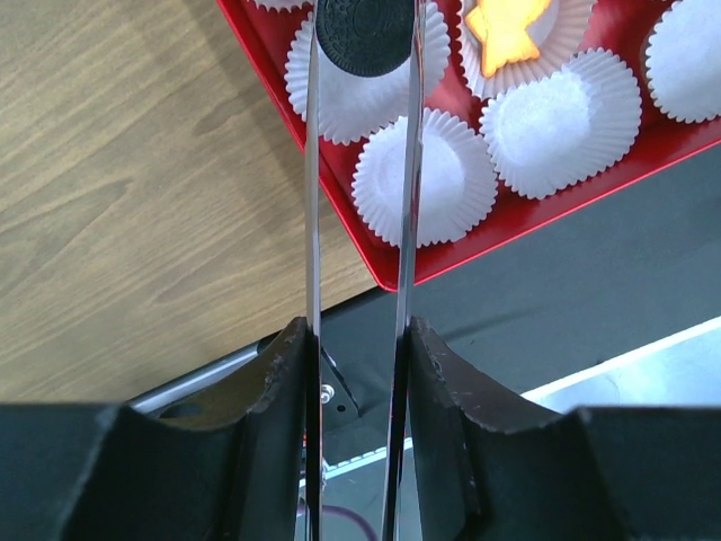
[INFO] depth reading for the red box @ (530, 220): 0.22 metres
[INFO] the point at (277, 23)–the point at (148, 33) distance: 0.07 metres
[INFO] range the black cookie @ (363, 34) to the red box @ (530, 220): 0.13 metres
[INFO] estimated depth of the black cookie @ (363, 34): 0.12 metres
